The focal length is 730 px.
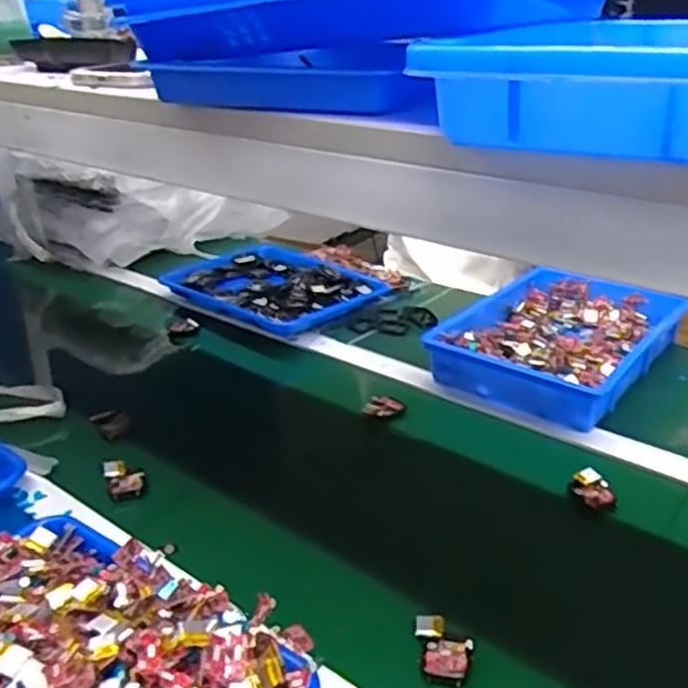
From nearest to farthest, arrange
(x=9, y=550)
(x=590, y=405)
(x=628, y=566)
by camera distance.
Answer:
(x=9, y=550), (x=628, y=566), (x=590, y=405)

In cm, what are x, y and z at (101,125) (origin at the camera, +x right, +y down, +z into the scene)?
(-16.2, -14.6, 48.7)

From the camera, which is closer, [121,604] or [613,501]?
[121,604]

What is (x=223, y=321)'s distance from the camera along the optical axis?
3.473 feet

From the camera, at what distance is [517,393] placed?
0.89m

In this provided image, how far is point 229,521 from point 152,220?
26.86 inches

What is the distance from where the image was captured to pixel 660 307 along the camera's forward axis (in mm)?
1053

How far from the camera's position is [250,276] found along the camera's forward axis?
120.9 cm

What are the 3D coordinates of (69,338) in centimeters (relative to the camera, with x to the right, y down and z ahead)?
(-50.7, -1.2, 137.9)

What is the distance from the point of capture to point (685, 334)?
1001mm

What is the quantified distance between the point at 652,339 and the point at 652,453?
170 millimetres

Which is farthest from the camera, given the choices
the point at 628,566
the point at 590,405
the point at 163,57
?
the point at 590,405

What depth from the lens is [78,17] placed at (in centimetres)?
77.9

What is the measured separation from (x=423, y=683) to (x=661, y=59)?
47.4cm

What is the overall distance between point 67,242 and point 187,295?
0.26m

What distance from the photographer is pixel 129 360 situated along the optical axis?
142.6 centimetres

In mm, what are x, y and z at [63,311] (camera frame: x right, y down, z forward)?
(-503, -60, 1340)

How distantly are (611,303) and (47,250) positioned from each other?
0.99m

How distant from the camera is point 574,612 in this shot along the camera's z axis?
2.459 ft

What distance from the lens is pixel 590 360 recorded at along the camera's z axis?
920mm

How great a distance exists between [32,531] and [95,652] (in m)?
0.22

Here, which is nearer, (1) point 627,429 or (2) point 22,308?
(1) point 627,429

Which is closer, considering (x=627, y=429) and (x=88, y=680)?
(x=88, y=680)
